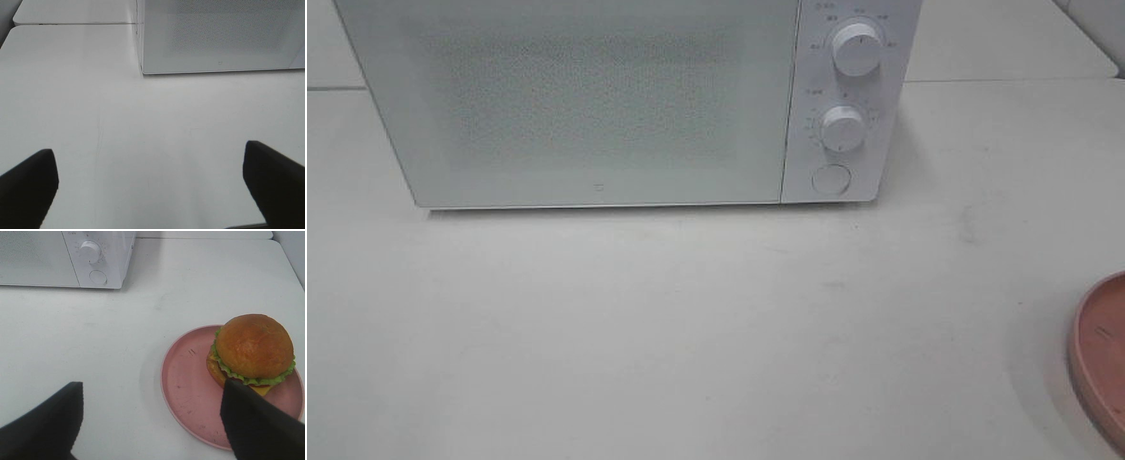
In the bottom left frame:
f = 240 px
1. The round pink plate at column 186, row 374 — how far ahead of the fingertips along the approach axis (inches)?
10 in
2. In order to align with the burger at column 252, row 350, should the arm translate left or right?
Right
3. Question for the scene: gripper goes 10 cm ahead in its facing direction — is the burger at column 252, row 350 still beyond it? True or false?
True
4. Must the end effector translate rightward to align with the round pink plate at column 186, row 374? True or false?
True
